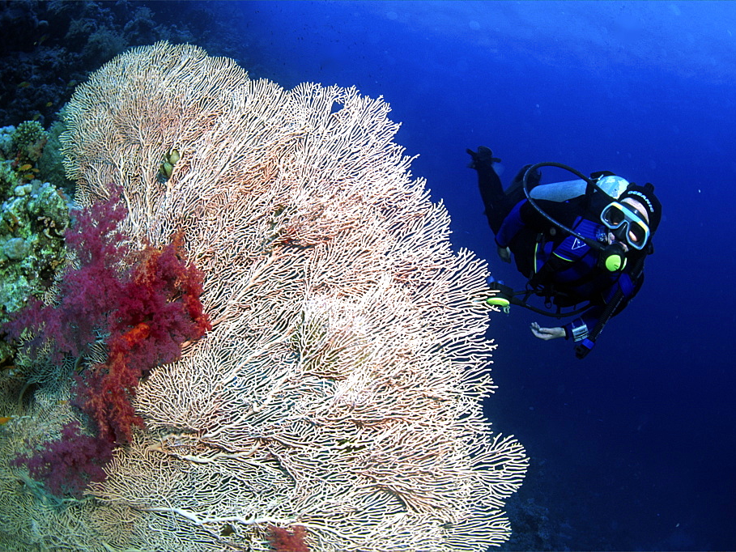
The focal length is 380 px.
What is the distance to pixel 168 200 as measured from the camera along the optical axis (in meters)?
2.84

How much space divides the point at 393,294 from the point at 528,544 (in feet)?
25.1

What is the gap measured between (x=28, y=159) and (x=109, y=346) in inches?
133

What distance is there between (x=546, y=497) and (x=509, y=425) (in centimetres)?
286

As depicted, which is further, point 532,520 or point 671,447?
point 671,447

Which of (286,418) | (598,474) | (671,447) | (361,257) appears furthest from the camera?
(671,447)

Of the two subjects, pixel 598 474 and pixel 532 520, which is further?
pixel 598 474

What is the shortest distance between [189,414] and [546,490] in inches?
384

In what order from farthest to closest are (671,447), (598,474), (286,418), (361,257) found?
(671,447), (598,474), (361,257), (286,418)

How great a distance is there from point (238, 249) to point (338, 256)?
743mm

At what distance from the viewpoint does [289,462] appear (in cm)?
242

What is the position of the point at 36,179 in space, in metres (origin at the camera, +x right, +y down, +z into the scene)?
(-3.61, -1.05, 4.05)

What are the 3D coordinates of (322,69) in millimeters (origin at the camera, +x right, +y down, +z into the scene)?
(-1471, -6675, 12206)

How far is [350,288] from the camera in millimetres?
2795

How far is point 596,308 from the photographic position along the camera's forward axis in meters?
3.98

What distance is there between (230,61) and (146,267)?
2554mm

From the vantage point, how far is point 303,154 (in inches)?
122

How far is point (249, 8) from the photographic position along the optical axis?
417 inches

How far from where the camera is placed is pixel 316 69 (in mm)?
11813

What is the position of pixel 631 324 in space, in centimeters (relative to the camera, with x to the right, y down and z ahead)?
(1327, 247, 1942)

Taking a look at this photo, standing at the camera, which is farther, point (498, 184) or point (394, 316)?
point (498, 184)

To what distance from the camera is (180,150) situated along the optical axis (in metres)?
3.09

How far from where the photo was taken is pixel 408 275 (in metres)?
2.92
